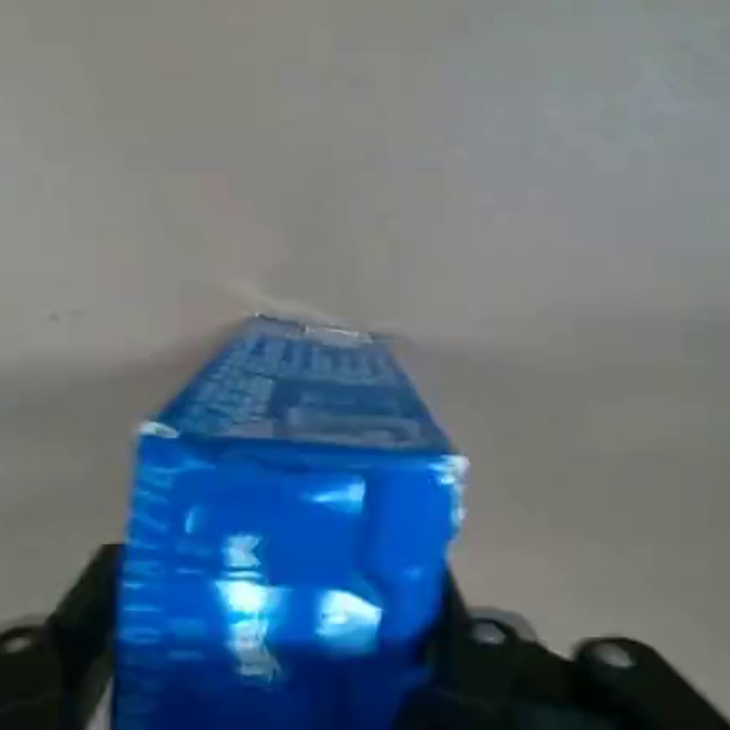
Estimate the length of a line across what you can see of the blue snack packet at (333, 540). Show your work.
Actual span: about 5.1 cm
Endpoints: (131, 515), (444, 554)
Apparent span = sqrt((444 - 131)^2 + (554 - 515)^2) = 315 px
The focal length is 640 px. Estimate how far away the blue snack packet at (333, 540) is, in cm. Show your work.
Depth = focal length * actual span / apparent span = 640 * 5.1 / 315 = 10.4 cm
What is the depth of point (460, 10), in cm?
26.0
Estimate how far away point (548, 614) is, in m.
0.294
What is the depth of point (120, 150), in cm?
26.4
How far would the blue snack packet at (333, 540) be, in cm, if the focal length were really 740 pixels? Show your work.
Depth = focal length * actual span / apparent span = 740 * 5.1 / 315 = 12.0 cm
